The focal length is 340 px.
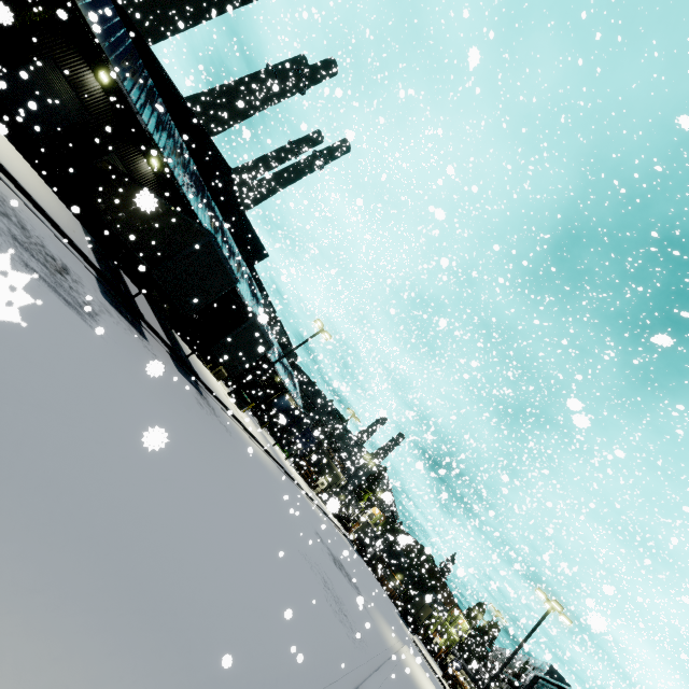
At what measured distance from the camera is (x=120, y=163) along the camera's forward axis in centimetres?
2339

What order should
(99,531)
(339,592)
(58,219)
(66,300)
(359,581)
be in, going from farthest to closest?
(359,581)
(339,592)
(58,219)
(66,300)
(99,531)

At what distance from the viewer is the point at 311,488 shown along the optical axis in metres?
50.1

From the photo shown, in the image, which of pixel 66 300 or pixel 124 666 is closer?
pixel 124 666

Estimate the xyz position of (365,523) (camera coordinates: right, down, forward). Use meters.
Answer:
(3.36, 28.71, 55.19)

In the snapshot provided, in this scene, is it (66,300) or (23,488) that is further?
(66,300)

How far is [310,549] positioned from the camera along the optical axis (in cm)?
1753

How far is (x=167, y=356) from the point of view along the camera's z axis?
53.7 ft

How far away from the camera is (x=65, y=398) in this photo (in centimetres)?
558

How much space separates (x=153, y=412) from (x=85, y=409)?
3.30 m

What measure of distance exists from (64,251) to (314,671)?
46.8 feet

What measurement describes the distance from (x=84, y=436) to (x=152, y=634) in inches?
118

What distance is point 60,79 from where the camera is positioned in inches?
776

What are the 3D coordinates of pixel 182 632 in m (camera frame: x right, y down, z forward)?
(-2.09, 3.72, 4.45)

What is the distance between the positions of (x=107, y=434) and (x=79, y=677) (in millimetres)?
3949

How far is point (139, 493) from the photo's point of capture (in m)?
5.74

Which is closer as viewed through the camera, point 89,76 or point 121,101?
point 89,76

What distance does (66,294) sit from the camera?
9.00 meters

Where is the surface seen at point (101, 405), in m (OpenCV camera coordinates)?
(-4.68, 1.17, 6.64)

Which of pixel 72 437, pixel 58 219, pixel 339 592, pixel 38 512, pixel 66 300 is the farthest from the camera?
pixel 339 592

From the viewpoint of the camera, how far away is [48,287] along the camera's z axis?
819 centimetres

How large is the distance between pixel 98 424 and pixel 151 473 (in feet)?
4.54

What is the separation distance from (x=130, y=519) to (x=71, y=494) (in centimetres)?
111
